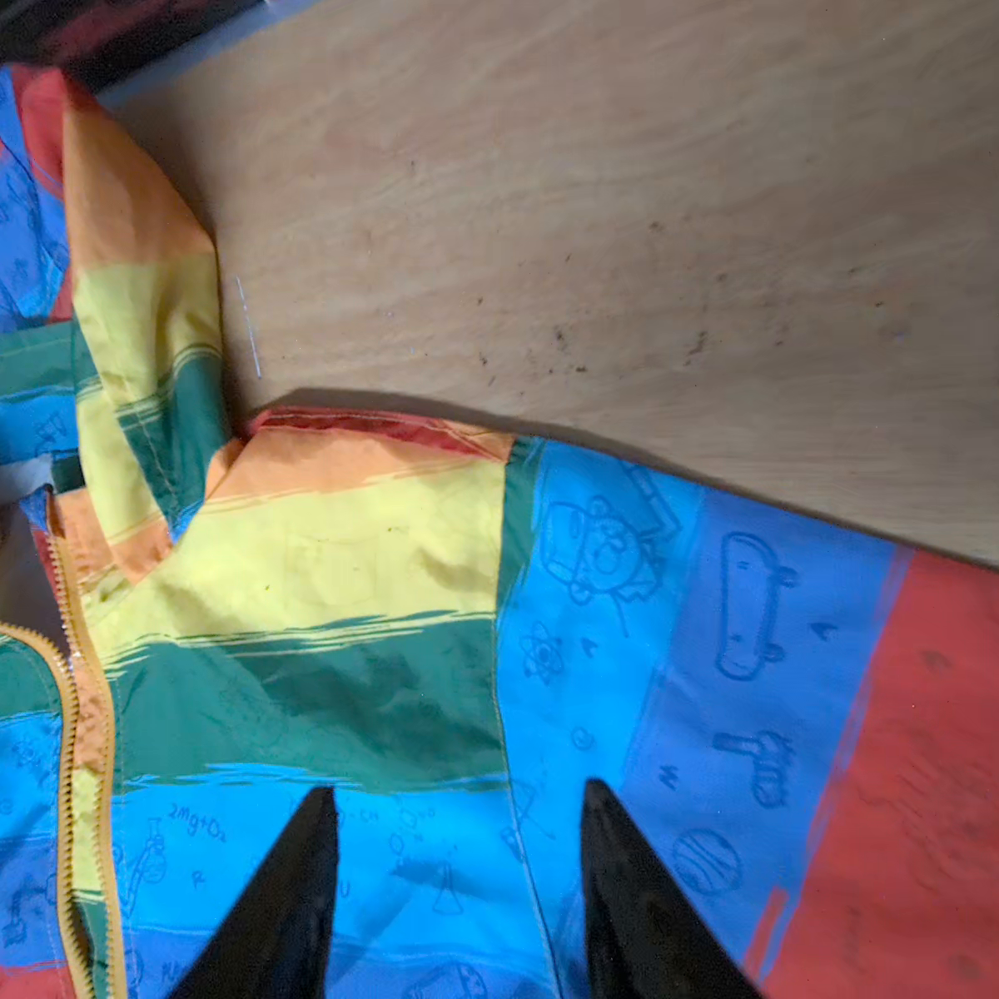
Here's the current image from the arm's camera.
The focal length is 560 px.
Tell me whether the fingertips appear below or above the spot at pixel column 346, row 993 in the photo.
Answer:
The fingertips appear above the spot at pixel column 346, row 993 in the photo.
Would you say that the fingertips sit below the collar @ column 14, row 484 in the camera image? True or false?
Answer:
True.
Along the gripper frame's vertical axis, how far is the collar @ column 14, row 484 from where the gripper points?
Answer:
The gripper's vertical error to the collar @ column 14, row 484, expressed in its own frame, is 4.2 cm down.
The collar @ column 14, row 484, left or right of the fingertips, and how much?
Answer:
For the collar @ column 14, row 484: 22.9 cm to the left.
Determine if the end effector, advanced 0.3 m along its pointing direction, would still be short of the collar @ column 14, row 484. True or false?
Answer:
false
